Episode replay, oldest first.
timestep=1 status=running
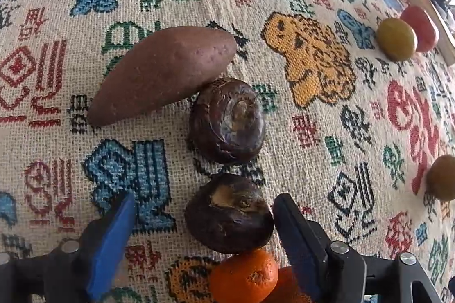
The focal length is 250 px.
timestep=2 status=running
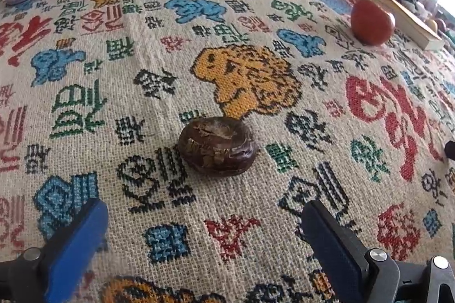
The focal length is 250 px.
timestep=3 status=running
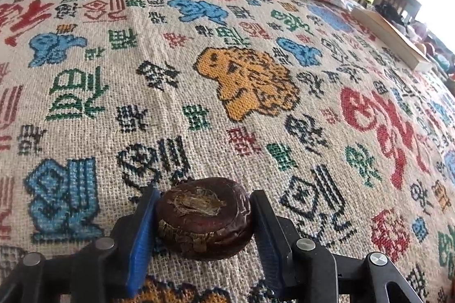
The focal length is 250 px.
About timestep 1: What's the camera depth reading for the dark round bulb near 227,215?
Its depth is about 4.1 inches.

